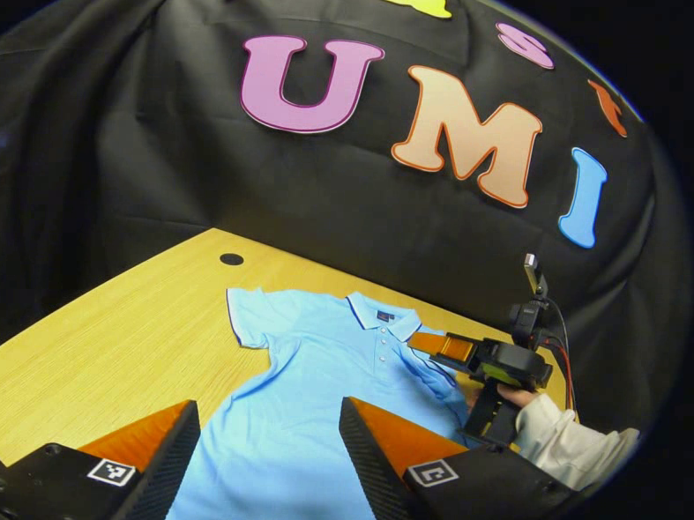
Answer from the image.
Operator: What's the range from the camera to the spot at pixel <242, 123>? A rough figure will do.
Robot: Approximately 548 millimetres.
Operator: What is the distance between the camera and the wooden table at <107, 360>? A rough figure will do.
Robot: Approximately 226 millimetres.
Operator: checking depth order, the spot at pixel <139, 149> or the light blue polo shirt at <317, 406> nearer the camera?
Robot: The light blue polo shirt at <317, 406>.
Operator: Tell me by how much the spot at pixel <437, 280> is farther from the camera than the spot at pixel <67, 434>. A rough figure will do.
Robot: Approximately 536 millimetres.
